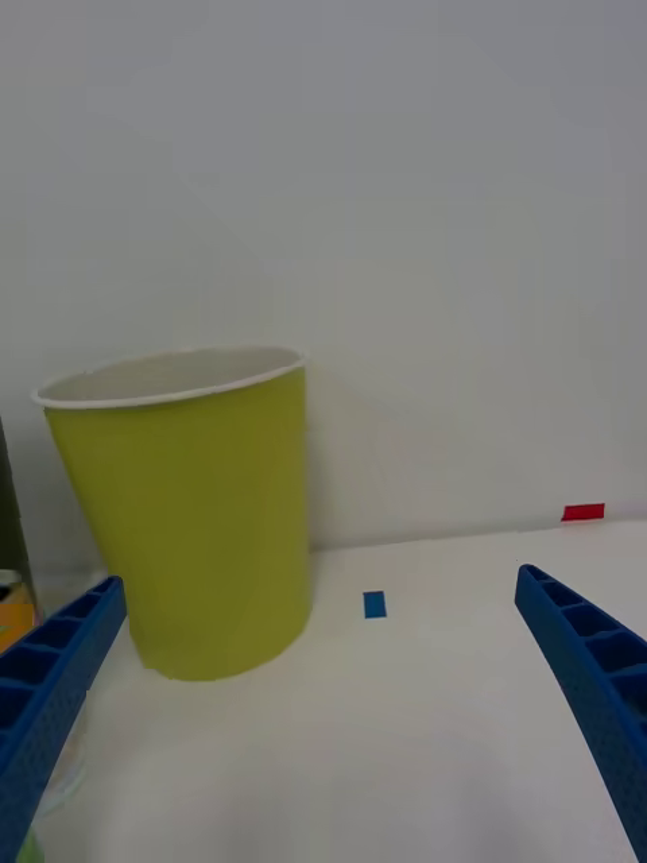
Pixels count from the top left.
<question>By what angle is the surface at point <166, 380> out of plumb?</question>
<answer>25°</answer>
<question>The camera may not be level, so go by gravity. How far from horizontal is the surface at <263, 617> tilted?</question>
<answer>86°</answer>
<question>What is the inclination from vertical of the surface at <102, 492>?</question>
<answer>9°</answer>
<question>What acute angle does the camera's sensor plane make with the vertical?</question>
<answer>18°</answer>
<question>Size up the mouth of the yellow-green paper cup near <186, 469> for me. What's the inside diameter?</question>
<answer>7.9 in</answer>
